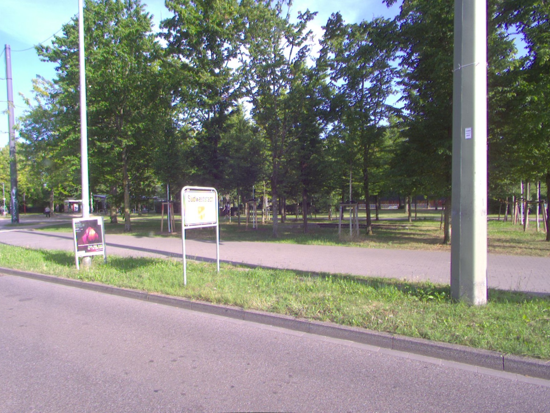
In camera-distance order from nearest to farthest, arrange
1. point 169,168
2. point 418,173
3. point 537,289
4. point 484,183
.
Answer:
point 484,183, point 537,289, point 418,173, point 169,168

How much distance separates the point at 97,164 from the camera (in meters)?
16.5

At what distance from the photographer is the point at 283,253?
9243mm

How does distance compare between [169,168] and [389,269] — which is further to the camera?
[169,168]

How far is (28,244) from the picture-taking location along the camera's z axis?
12.3 meters

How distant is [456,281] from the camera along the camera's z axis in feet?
19.5

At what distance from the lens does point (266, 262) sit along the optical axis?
8024 millimetres

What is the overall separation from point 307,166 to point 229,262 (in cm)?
900

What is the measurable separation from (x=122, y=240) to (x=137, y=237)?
111cm

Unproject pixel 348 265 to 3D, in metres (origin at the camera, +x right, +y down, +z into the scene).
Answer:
(1.59, 1.24, 7.49)

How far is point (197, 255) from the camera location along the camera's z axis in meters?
8.34

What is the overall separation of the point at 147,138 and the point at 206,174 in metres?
6.08

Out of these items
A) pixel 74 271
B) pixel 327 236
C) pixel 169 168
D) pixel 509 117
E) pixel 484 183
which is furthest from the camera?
pixel 169 168

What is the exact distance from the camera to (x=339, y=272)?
6813 millimetres

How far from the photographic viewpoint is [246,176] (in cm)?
2027

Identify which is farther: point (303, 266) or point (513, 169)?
point (513, 169)

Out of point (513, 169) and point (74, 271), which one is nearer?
point (74, 271)

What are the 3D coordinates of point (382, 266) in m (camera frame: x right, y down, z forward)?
(2.32, 1.24, 7.42)

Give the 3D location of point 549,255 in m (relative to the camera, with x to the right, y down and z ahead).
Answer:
(6.48, 1.13, 8.38)

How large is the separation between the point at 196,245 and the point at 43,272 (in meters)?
4.53

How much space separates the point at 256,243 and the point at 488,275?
7.33 meters

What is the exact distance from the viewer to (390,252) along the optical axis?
9079 mm

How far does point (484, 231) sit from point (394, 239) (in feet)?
25.4
